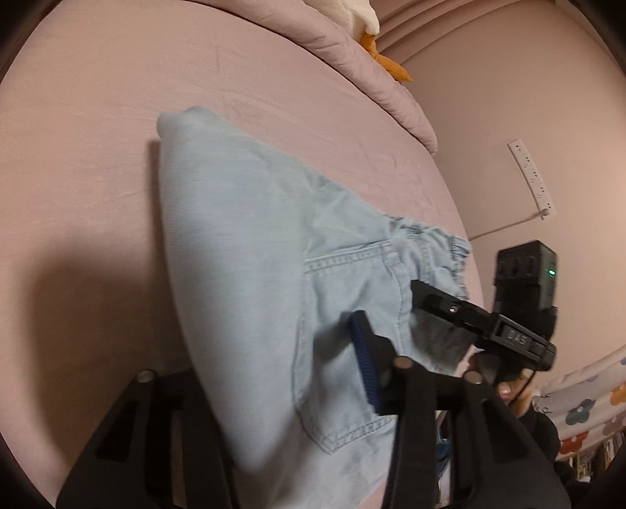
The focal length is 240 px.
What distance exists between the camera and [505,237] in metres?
0.814

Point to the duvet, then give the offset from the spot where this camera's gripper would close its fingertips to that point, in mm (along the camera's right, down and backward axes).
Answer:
[352, 59], offset (79, -425, -218)

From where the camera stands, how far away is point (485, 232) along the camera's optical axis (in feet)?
2.895

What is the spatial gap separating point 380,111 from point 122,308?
57.3 cm

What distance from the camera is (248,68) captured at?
183mm

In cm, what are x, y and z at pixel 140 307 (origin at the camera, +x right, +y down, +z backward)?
(-7.1, 2.1, -7.8)

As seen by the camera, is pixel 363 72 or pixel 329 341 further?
pixel 363 72

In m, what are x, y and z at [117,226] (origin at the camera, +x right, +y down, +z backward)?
(-0.085, -0.013, -0.078)

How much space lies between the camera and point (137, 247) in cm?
8.3

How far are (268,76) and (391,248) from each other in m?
0.219

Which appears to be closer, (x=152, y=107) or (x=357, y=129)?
(x=152, y=107)

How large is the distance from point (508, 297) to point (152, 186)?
9.35 inches

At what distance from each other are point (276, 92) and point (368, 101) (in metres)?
0.313

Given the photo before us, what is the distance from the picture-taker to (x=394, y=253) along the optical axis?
162mm

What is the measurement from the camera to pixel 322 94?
272 millimetres

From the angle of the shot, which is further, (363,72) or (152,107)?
(363,72)

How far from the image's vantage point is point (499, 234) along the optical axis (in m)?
0.835

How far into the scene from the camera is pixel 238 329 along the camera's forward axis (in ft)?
0.259
